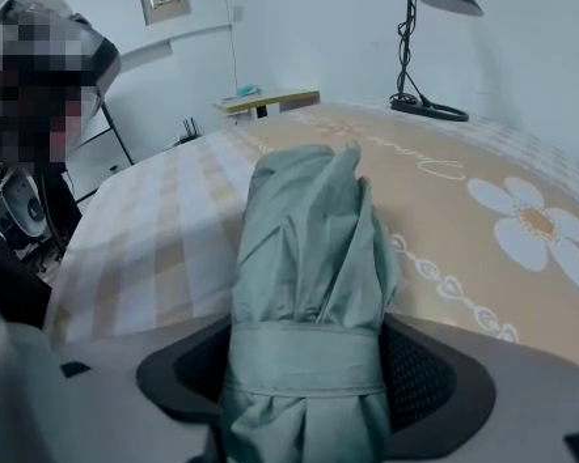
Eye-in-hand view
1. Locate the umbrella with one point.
(303, 276)
